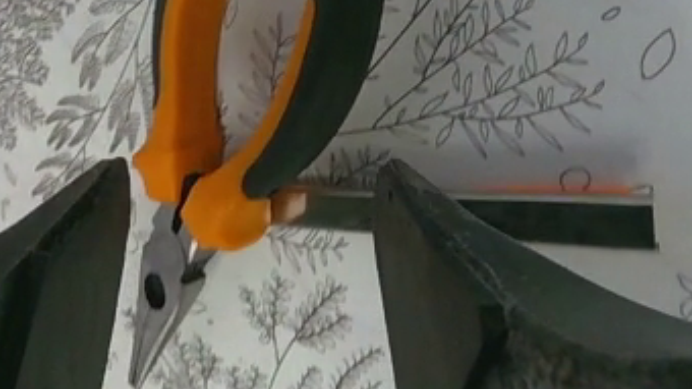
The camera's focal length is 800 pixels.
(1) How much further along its pointing direction must the tool tip go to reach the level of the orange-handled pliers? Use a full sentence.
Solution: The along-axis distance from the fingertips to the orange-handled pliers works out to 2.0cm.
(2) how much do we shift the wrist sideways to center the fingers on the orange-handled pliers
Use a full sentence.
Solution: The left-right offset of the orange-handled pliers with respect to the end effector is 0.9cm left.
